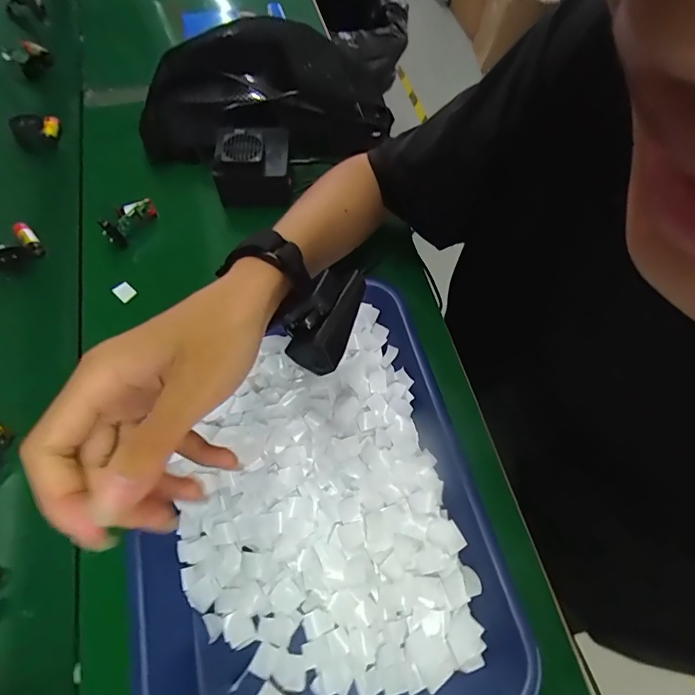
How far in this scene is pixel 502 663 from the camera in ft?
0.89

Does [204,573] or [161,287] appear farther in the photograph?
[161,287]

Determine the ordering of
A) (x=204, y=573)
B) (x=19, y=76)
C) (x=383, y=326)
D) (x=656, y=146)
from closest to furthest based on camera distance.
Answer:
(x=656, y=146), (x=204, y=573), (x=383, y=326), (x=19, y=76)

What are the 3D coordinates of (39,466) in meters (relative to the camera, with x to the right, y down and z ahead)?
(-0.125, 0.048, 0.167)

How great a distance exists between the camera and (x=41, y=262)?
423 mm

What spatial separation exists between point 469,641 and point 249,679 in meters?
0.15

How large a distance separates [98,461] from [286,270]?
0.14 metres

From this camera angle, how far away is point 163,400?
17.7cm

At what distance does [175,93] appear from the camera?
0.45 m

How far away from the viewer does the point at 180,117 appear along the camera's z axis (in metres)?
0.47

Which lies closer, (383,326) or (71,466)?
(71,466)

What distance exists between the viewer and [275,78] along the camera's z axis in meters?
0.53

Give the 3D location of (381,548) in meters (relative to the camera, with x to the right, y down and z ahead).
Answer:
(0.026, 0.152, 0.309)

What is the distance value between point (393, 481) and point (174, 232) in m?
0.48

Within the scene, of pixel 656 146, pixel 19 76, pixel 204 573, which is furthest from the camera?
pixel 19 76

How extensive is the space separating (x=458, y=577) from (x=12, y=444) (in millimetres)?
370

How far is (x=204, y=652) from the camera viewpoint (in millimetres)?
282

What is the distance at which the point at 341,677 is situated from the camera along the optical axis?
281 mm

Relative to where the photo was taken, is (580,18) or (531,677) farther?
(531,677)

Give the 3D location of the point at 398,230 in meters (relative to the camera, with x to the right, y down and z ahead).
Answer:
(0.051, -0.116, 0.406)

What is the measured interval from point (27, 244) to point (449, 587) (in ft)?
1.61

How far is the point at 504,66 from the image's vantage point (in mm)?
271
